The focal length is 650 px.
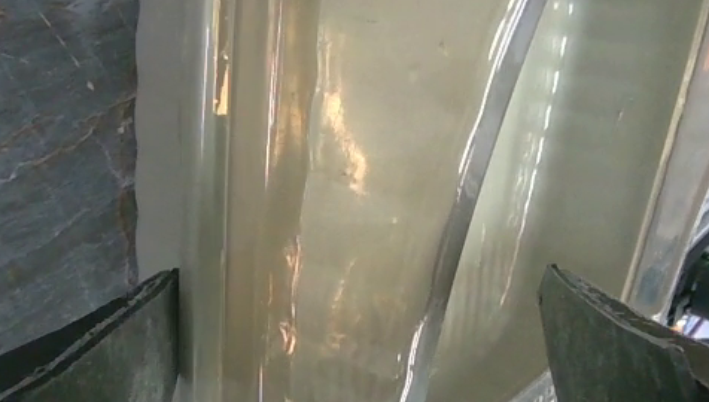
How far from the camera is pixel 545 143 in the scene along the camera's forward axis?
1.079 feet

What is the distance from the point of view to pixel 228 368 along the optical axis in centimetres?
14.9

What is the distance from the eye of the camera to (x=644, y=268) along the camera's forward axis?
312 mm

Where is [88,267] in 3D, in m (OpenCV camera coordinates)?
(-0.075, 0.019, 0.182)

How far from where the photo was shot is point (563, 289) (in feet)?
0.433

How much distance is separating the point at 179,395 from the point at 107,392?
51 mm

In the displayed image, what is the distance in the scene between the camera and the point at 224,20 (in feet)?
0.427

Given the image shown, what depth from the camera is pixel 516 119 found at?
0.312 meters

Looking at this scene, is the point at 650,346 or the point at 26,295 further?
the point at 26,295

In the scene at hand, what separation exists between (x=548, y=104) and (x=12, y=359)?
0.934ft

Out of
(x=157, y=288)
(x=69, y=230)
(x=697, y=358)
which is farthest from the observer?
(x=69, y=230)

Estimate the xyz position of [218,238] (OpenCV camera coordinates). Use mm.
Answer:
(-29, 8, 140)

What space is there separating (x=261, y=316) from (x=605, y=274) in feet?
0.748

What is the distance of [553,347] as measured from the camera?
13.7 cm

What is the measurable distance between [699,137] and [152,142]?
0.807 feet

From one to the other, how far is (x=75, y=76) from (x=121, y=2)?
2.2cm

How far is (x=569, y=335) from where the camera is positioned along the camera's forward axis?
0.415 feet

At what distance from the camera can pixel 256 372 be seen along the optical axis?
0.151 meters

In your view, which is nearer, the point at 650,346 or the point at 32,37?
the point at 650,346

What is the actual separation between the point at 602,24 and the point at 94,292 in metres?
0.258

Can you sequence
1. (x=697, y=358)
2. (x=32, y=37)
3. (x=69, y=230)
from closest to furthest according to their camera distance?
(x=697, y=358) < (x=32, y=37) < (x=69, y=230)

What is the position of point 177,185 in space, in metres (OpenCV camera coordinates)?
(-0.039, -0.004, 0.145)

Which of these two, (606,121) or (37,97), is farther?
(606,121)
